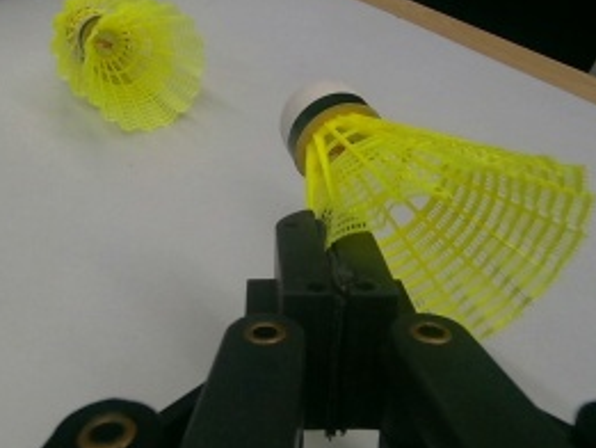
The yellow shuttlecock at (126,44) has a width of 7.9 centimetres.
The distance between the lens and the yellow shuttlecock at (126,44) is 26.3 centimetres.
